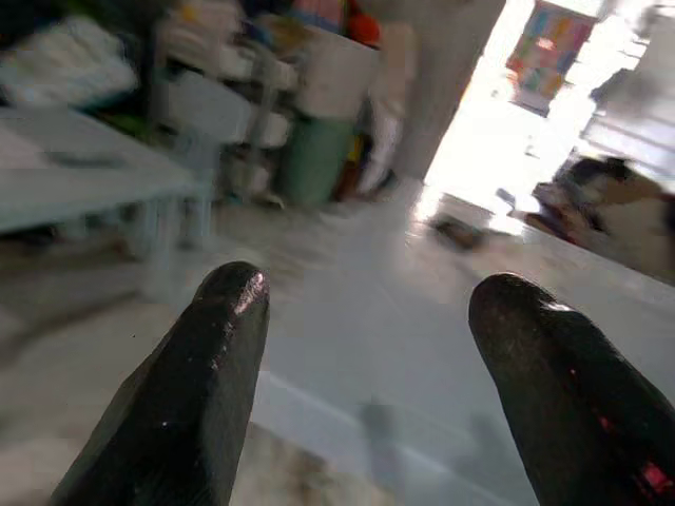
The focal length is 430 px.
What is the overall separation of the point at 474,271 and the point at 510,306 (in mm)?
481

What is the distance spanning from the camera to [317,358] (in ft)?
0.982

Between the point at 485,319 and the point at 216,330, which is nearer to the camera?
the point at 216,330

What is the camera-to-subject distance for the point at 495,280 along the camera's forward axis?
0.100 m

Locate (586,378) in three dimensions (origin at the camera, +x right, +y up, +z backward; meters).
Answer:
(0.038, -0.020, -0.065)

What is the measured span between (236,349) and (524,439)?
0.178 feet

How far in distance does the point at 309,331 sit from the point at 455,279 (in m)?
0.244

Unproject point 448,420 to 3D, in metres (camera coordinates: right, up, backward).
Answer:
(0.075, -0.117, -0.293)

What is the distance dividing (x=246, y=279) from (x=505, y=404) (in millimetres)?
59

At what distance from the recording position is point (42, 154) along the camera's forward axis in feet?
3.157

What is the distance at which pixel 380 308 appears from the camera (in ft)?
1.268

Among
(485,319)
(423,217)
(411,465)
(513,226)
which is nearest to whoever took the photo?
(485,319)

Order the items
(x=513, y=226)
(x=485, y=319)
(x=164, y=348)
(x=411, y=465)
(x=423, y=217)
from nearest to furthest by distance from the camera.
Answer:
(x=164, y=348), (x=485, y=319), (x=411, y=465), (x=423, y=217), (x=513, y=226)

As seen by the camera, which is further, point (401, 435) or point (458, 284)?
point (458, 284)

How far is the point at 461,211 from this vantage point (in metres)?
0.783

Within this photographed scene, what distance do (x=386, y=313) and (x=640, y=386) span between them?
12.56 inches

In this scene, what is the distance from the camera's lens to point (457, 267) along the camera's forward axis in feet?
1.784

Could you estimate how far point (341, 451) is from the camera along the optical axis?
280 millimetres

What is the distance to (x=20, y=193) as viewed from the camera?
832 mm

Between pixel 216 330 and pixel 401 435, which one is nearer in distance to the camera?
pixel 216 330

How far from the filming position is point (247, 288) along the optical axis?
0.087m

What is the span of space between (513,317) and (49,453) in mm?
1046

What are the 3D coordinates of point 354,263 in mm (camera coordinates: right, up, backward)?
(16, -14, -454)
